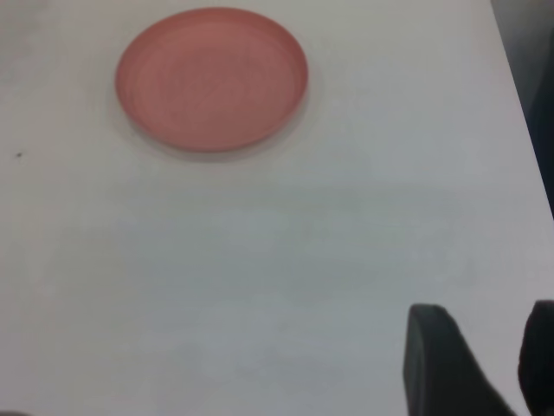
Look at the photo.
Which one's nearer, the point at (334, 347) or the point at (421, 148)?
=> the point at (334, 347)
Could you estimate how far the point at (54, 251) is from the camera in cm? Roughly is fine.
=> 48 cm
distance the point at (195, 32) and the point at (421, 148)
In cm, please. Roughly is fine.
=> 29 cm
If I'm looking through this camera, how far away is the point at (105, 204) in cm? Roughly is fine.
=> 50 cm
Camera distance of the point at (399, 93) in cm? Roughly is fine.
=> 57 cm
